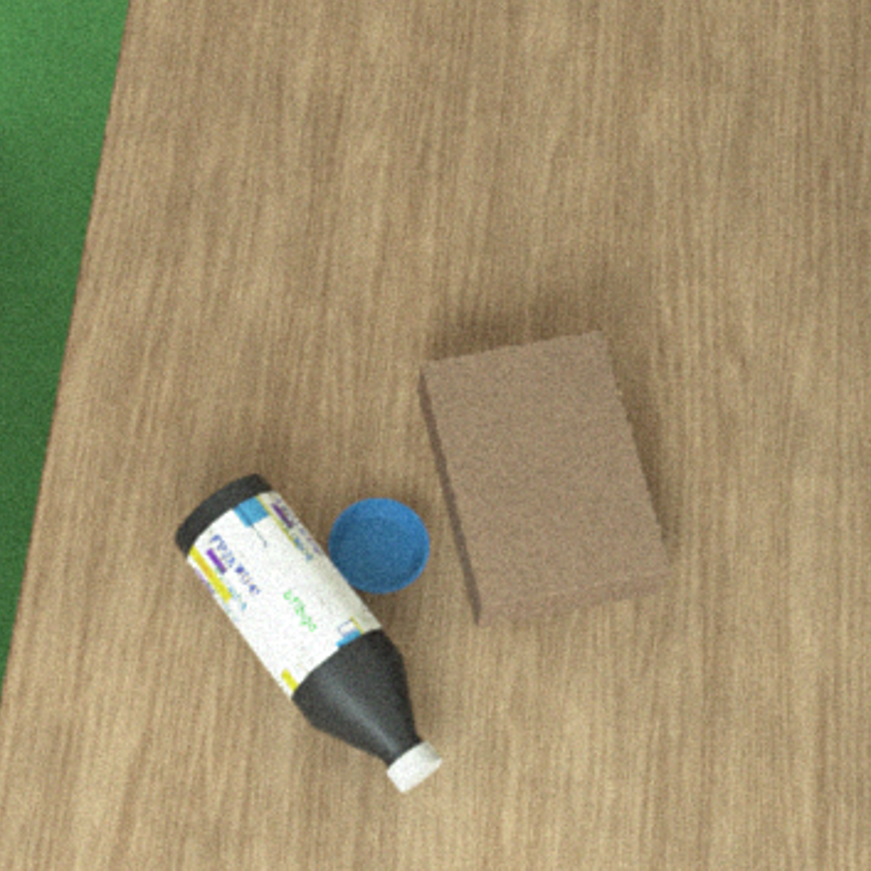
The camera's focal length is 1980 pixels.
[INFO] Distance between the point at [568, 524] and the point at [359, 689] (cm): 16.9 cm
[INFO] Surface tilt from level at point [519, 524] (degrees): 0°
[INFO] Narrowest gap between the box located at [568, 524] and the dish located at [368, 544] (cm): 1.7 cm
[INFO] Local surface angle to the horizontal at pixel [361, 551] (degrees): 0°
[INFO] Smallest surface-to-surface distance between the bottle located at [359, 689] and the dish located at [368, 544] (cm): 1.1 cm
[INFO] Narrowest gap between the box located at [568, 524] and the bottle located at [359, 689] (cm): 5.4 cm
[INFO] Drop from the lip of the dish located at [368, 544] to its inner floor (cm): 0.9 cm
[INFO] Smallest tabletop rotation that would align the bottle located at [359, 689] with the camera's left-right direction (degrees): 52°
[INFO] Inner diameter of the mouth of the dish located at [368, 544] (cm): 5.8 cm
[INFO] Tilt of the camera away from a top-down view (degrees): 23°
